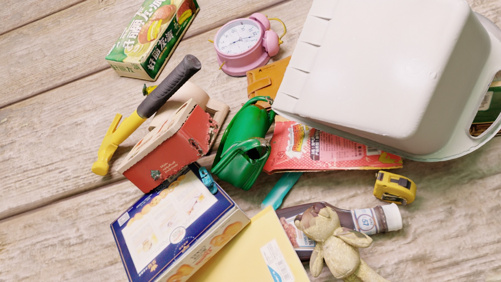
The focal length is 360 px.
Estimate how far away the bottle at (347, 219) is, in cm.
51.2
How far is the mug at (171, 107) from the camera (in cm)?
67.8
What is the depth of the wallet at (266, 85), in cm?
67.0
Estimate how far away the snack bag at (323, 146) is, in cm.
56.4
